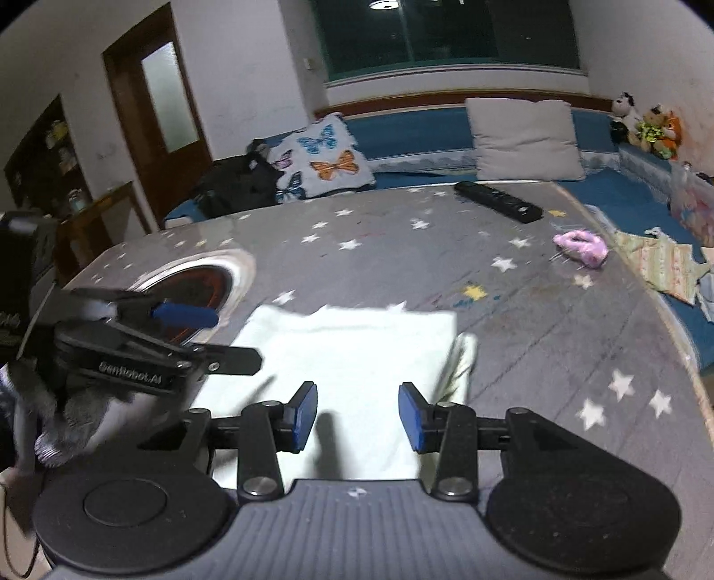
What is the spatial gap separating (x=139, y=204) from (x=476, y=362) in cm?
320.6

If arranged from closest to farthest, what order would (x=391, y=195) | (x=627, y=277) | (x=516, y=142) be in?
1. (x=627, y=277)
2. (x=391, y=195)
3. (x=516, y=142)

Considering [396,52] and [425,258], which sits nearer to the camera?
[425,258]

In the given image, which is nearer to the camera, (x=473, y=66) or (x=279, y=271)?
(x=279, y=271)

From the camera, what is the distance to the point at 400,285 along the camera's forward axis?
332 millimetres

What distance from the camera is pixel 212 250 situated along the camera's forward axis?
0.531 meters

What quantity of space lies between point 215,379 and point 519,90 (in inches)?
98.85

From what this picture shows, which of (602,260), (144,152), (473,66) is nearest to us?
(602,260)

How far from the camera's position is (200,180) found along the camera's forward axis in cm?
166.1

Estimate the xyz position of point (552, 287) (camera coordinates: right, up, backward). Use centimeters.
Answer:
(18.9, 2.0, -28.0)

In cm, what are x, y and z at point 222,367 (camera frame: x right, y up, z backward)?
(-8.1, -3.5, -18.6)

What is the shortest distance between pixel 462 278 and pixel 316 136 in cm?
162.5

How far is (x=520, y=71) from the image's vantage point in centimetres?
175.1

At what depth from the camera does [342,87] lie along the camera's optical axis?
7.045 ft

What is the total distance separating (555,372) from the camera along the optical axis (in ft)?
0.676

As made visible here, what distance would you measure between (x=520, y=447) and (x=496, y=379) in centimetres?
16.3

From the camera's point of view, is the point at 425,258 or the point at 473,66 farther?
the point at 473,66

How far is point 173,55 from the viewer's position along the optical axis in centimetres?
183.6

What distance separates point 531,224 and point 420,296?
21.4 centimetres

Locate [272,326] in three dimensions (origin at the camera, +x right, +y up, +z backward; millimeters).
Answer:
(-70, -15, -271)

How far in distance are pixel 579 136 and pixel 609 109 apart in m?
0.515

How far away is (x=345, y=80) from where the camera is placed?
212.7 cm

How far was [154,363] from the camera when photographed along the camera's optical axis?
5.79 inches
